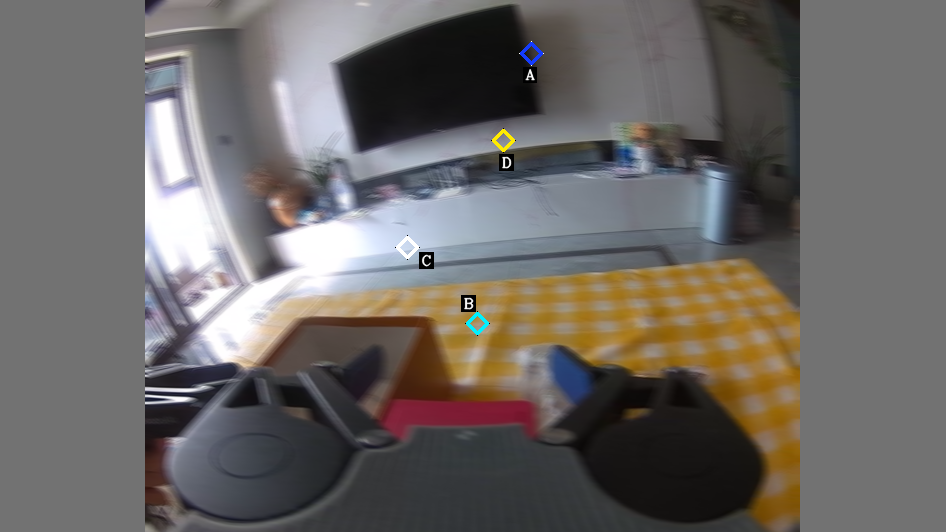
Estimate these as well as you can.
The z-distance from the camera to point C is 1.91 m.
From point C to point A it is 1.42 m.
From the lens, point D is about 1.69 m away.
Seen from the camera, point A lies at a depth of 1.37 m.
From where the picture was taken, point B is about 0.47 m away.
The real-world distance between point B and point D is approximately 1.51 m.
